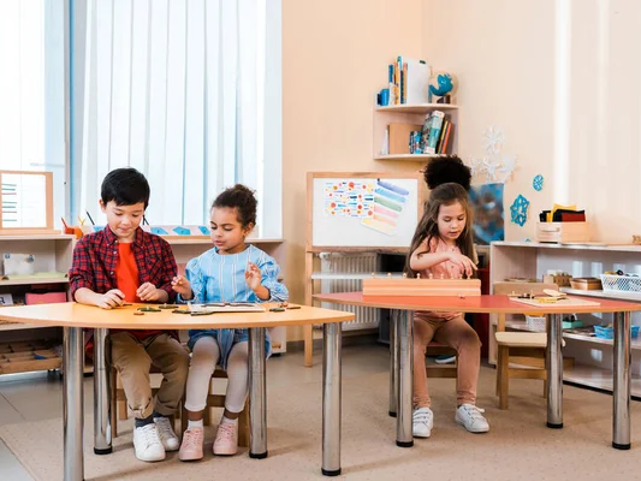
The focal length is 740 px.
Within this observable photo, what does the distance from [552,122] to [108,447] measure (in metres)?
3.27

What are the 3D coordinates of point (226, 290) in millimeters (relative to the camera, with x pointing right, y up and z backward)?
(-372, -198, -2927)

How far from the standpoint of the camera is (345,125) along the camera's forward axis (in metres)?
5.40

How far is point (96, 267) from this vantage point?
282cm

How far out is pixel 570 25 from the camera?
4.51 meters

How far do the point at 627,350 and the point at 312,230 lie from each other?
238cm

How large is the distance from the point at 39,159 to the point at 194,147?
39.1 inches

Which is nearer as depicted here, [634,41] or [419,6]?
[634,41]

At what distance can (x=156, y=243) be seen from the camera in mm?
2973

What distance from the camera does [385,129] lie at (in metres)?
5.55

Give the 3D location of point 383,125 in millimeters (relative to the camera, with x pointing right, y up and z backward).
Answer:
(471, 864, -5547)

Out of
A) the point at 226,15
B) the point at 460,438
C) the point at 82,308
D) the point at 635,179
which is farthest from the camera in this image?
the point at 226,15

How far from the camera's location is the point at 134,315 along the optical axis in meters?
2.35

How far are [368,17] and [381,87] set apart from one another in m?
0.53

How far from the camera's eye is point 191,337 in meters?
2.92

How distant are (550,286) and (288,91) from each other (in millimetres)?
2482

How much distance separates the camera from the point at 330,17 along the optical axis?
5336 millimetres

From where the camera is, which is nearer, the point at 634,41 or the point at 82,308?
the point at 82,308

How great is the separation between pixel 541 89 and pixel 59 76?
9.85 ft

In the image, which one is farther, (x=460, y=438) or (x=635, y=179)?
(x=635, y=179)

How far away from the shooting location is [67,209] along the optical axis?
456 centimetres

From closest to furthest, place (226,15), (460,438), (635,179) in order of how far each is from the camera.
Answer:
1. (460,438)
2. (635,179)
3. (226,15)

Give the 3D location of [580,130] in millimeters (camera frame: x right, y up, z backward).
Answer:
(1566, 663, -4431)
